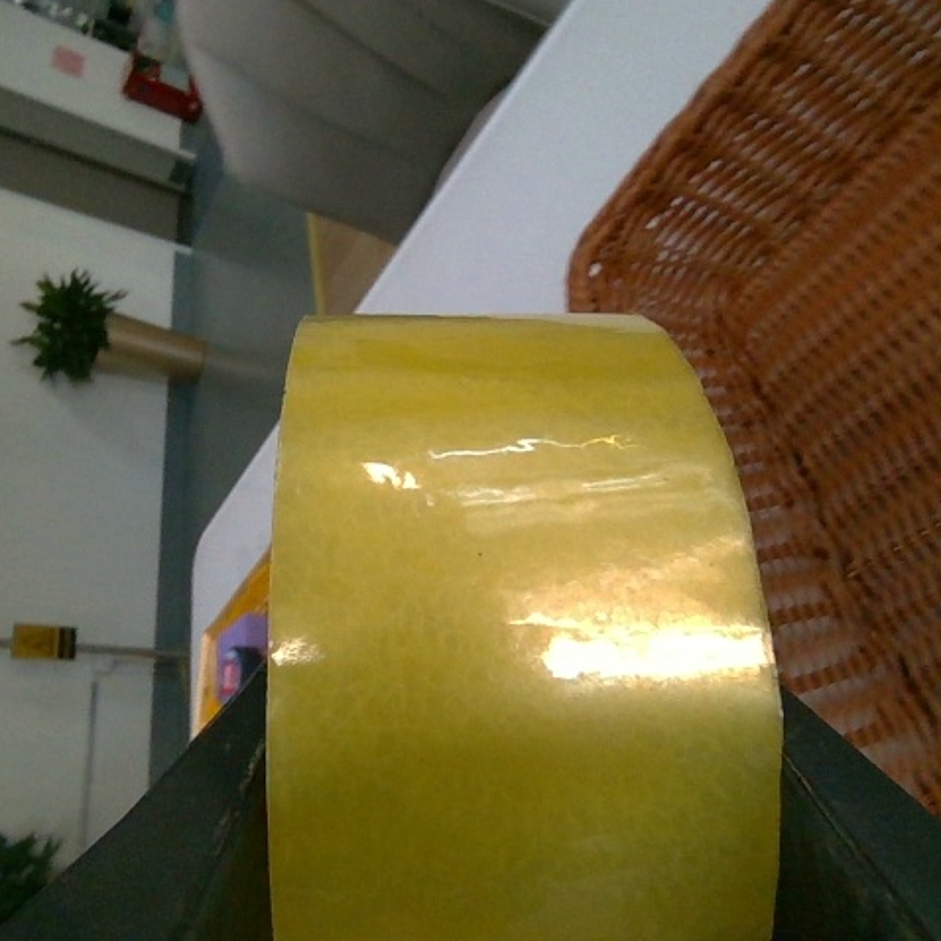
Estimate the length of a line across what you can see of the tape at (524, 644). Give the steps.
Actual span ≈ 4.7 cm
Edges: (270, 628), (768, 628)
Span in pixels = 768 − 270 = 498 px
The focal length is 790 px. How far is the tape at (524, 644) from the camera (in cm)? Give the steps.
Depth = focal length × actual span ÷ span in pixels = 790 × 4.7 ÷ 498 = 7.5 cm
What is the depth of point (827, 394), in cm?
29.6
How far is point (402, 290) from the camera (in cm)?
65.7
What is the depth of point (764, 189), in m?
0.316
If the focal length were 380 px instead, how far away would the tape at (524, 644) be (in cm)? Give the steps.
Depth = focal length × actual span ÷ span in pixels = 380 × 4.7 ÷ 498 = 3.6 cm
